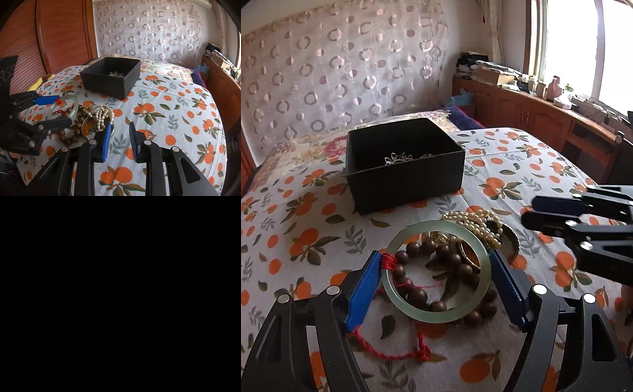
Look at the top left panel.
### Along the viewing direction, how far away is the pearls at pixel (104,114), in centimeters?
I'd say 16.4 centimeters.

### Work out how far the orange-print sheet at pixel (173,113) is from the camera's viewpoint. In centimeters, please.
About 17.3 centimeters from the camera.

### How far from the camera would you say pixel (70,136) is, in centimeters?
That's 14.7 centimeters.

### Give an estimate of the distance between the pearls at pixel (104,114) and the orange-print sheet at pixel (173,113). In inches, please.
They're about 5.6 inches apart.

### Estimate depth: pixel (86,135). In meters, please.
I'd estimate 0.152 meters.

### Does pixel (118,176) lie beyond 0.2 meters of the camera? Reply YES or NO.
NO

